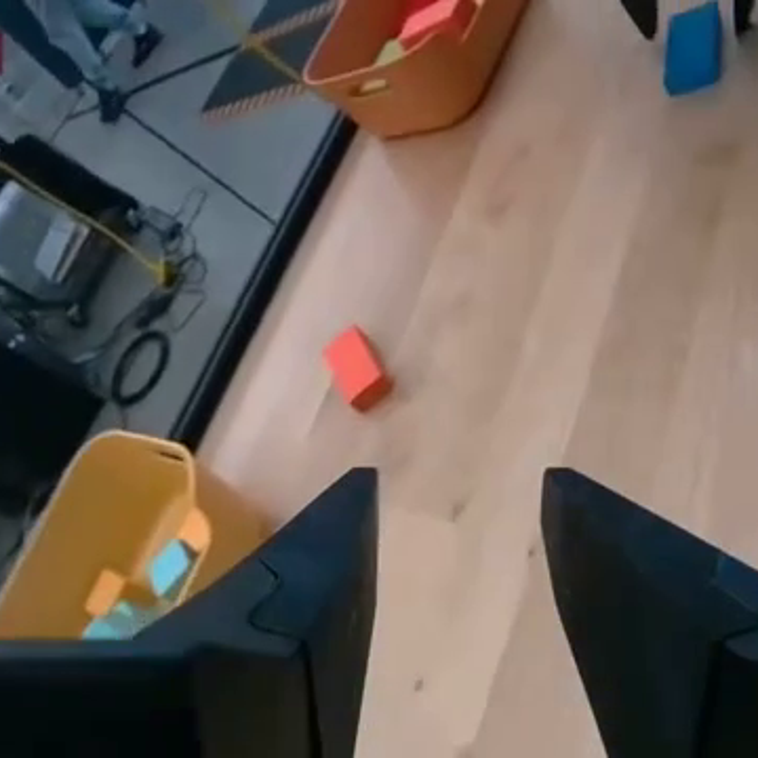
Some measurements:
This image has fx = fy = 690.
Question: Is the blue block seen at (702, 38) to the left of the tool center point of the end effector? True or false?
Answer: False

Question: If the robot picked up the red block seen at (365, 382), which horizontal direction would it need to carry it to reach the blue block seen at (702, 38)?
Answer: right

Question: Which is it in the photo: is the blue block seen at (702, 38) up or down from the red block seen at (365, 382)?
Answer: up

